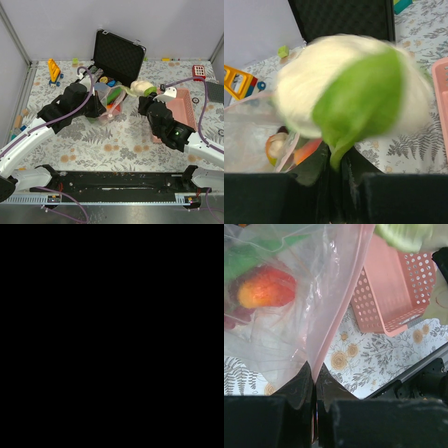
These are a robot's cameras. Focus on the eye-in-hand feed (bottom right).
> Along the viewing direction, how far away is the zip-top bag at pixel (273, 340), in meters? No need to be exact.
0.32 m
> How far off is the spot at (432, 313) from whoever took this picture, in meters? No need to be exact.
0.22 m
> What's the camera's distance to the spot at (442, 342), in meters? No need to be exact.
0.63 m
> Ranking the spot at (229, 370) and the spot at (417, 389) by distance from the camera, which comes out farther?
the spot at (417, 389)
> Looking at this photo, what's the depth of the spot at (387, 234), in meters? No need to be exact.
0.18 m
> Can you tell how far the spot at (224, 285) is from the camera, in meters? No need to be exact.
0.29 m
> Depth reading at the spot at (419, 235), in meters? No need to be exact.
0.18 m
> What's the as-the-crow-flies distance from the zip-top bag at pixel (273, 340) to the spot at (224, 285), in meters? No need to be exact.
0.11 m
